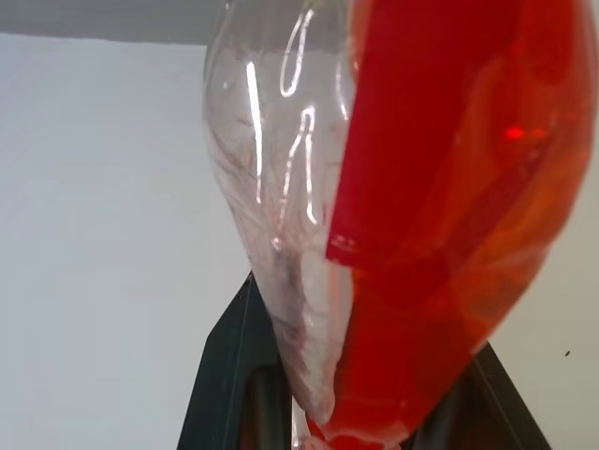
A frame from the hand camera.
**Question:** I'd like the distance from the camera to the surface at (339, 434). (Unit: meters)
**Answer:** 0.065

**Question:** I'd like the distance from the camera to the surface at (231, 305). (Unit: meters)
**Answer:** 0.072

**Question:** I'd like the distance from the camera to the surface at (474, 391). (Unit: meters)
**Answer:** 0.062

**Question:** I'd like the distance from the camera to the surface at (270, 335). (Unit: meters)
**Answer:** 0.066

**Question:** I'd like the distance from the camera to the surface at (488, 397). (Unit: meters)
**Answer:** 0.060

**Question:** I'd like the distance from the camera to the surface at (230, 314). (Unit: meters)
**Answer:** 0.070

